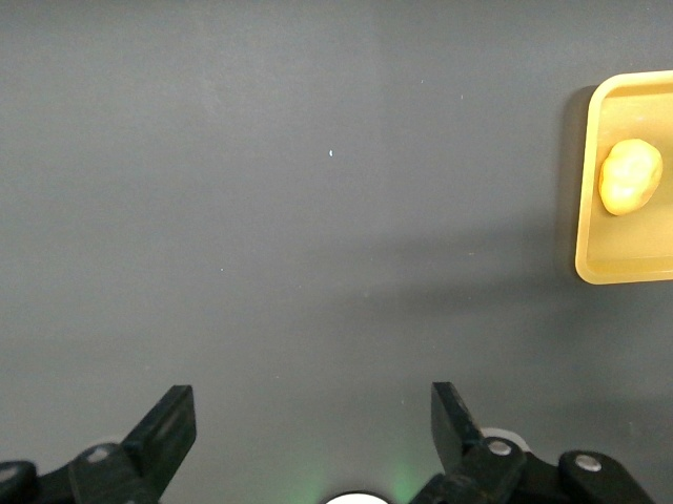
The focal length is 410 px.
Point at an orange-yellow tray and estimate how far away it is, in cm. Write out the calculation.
Position in the image: (623, 249)
Edge pixels: (624, 75), (624, 281)
Apparent size = 281 - 75 = 206 px
Actual size ≈ 25.7 cm
Distance = focal length · actual size / apparent size = 410 · 25.7 / 206 = 51.2 cm
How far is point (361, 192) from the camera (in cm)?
52.4
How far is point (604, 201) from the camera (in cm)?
50.5
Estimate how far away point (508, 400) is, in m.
0.598
